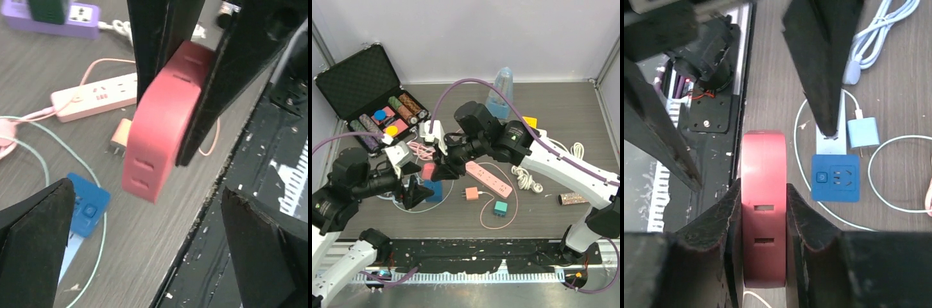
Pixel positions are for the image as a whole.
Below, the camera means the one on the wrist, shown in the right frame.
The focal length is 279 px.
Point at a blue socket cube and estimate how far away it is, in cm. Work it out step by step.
Pixel: (835, 178)
Edge pixels: (813, 178), (859, 178)
Span in the image = 859 - 813 = 46 px
Physical span ≈ 5.6 cm
Distance from the camera = focal length × physical span / span in the image = 279 × 5.6 / 46 = 34.0 cm
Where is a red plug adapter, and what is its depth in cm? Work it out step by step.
Pixel: (762, 192)
Edge pixels: (764, 131), (764, 287)
Span in the image = 287 - 131 = 156 px
Physical span ≈ 6.3 cm
Distance from the camera = focal length × physical span / span in the image = 279 × 6.3 / 156 = 11.3 cm
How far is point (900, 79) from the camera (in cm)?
44.7
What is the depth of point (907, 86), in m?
0.444
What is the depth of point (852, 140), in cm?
41.3
